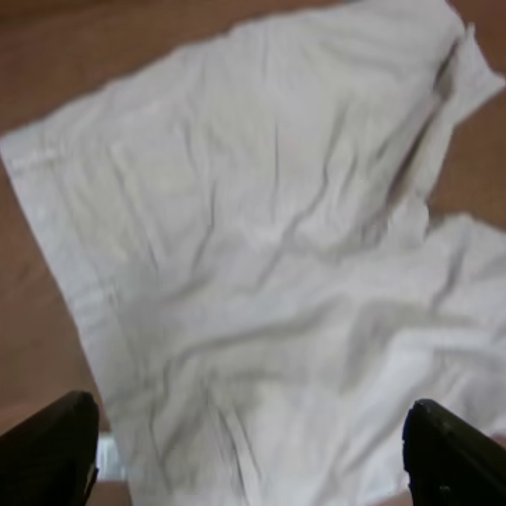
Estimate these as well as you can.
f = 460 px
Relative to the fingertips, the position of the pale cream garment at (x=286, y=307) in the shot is higher.
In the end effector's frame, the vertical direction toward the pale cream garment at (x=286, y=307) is down.
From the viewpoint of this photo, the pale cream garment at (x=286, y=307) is 47 centimeters away.
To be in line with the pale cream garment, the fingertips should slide 3 centimeters to the right.
